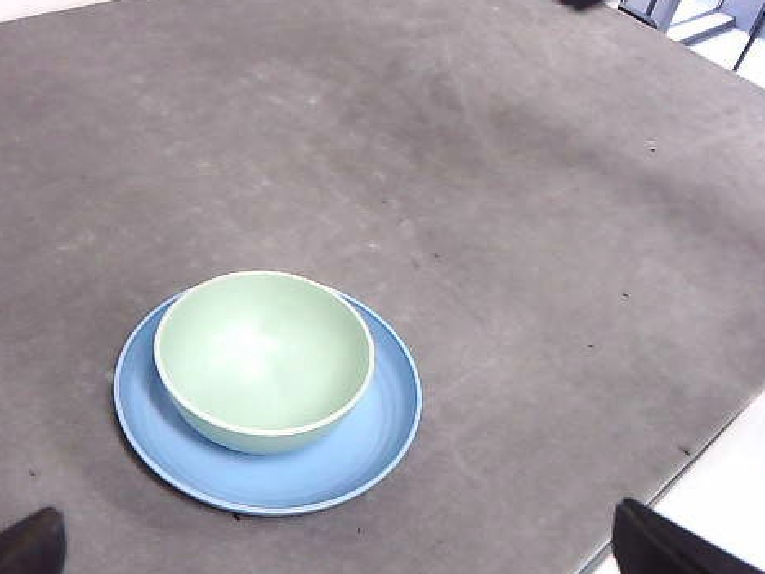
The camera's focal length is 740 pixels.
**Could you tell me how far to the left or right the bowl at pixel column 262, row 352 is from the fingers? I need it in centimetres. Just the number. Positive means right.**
-5.8

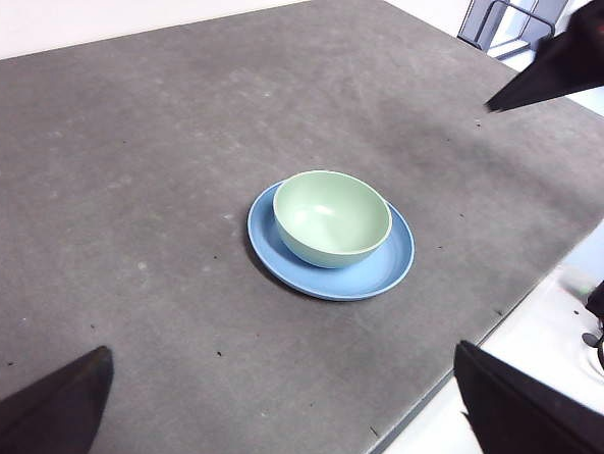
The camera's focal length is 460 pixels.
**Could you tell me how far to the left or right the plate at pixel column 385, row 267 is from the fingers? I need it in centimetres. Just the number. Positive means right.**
+11.4

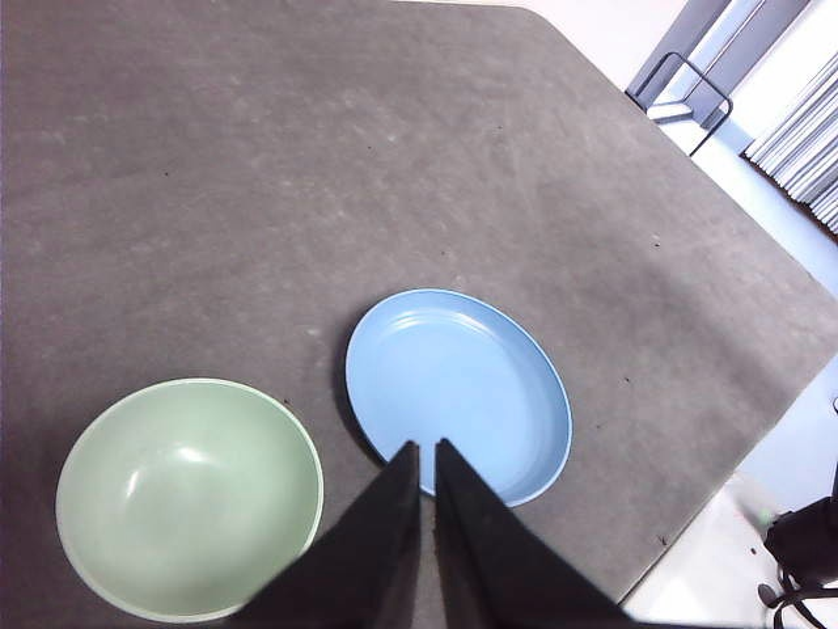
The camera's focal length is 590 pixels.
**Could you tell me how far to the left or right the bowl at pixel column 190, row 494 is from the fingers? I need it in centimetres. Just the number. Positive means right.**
-15.0

